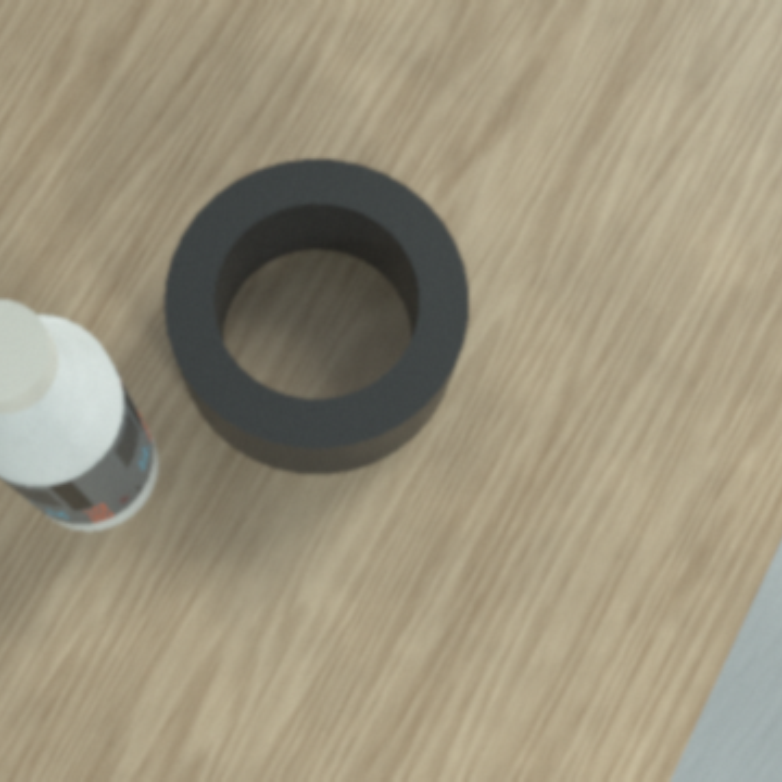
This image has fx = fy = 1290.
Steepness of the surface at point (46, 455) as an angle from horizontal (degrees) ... 67
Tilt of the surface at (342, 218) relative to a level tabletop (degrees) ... 89
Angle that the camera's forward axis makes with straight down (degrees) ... 15
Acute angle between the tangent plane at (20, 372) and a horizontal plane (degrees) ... 0
